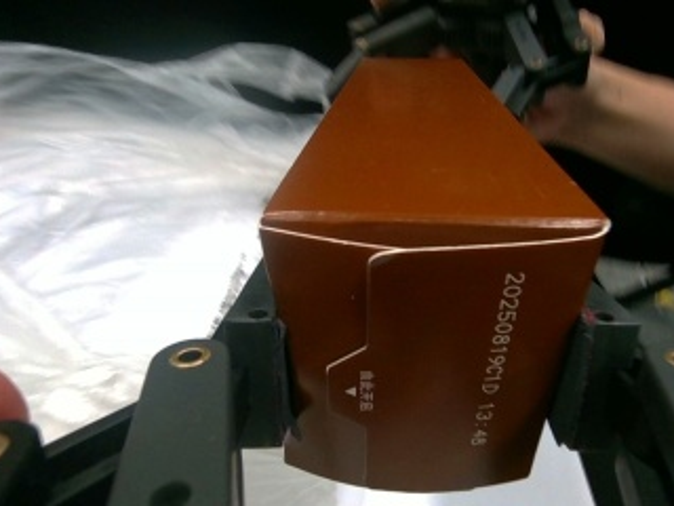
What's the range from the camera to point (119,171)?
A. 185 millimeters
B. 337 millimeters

B. 337 millimeters

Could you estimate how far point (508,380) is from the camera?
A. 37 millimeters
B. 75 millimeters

B. 75 millimeters

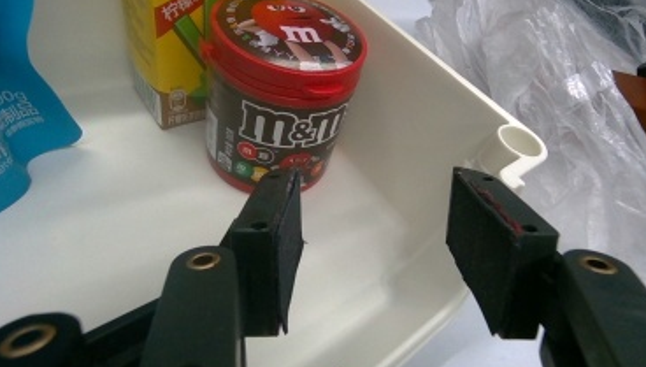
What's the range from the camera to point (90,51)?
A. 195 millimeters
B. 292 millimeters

A. 195 millimeters

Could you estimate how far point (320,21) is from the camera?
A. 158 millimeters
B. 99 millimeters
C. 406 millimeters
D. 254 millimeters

A. 158 millimeters

